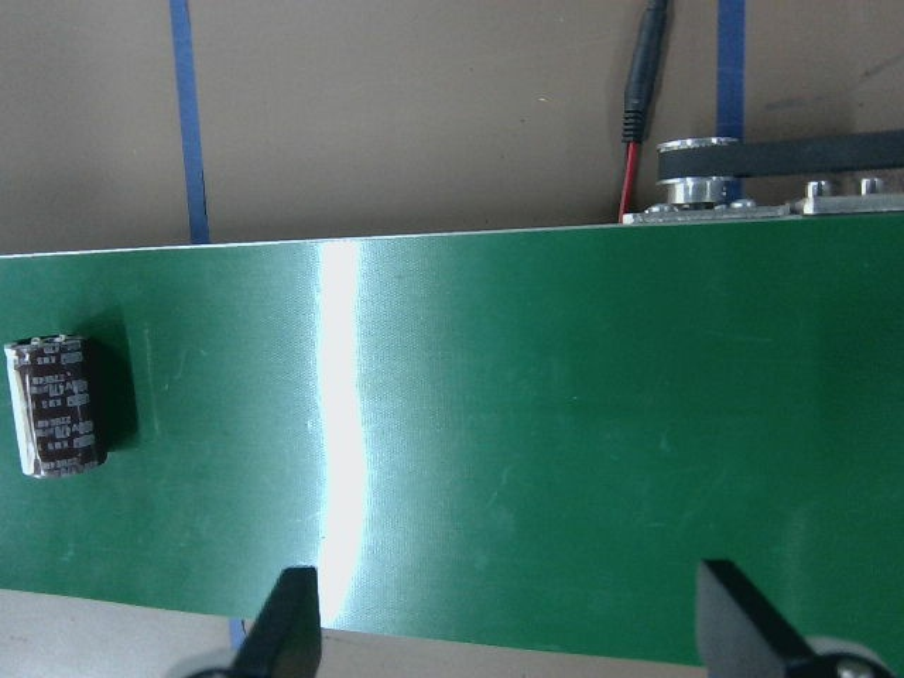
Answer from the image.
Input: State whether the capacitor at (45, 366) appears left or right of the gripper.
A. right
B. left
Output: B
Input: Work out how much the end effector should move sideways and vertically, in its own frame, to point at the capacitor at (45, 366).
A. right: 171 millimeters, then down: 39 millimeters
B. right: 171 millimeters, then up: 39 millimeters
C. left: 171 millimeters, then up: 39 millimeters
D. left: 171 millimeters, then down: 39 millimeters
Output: C
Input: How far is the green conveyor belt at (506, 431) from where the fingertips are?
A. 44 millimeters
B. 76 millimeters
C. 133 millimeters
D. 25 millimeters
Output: B
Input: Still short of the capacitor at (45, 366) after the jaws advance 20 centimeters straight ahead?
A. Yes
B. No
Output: B
